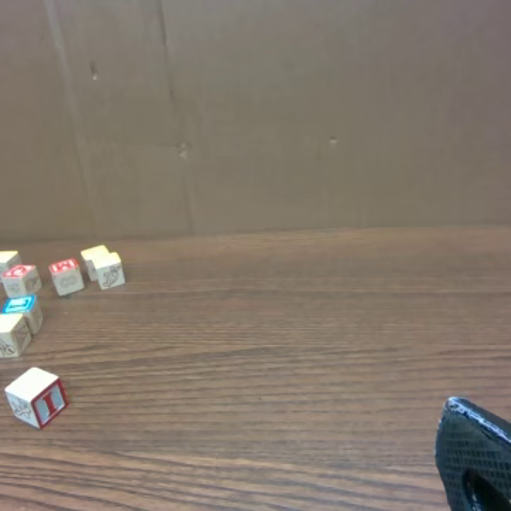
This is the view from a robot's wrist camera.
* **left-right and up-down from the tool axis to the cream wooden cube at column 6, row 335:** Left by 19 centimetres and down by 18 centimetres.
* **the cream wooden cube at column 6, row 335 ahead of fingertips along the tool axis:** 29 centimetres.
